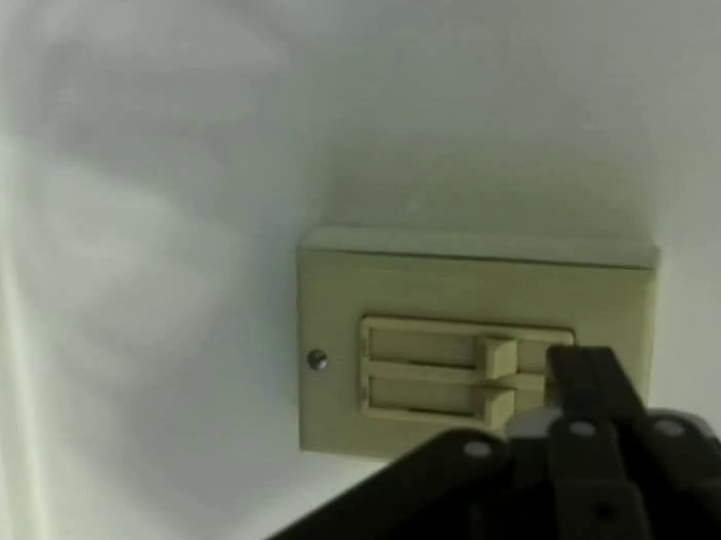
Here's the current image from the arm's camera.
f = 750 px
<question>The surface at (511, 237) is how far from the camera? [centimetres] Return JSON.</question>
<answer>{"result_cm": 25.5}</answer>
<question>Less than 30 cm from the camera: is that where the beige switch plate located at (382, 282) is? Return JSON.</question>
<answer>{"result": true}</answer>
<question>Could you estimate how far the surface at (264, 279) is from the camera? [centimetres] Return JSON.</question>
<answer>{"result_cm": 29.1}</answer>
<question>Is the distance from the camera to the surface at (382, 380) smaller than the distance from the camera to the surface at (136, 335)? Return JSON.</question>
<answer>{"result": true}</answer>
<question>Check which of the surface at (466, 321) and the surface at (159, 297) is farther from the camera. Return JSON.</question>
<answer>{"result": "surface at (159, 297)"}</answer>
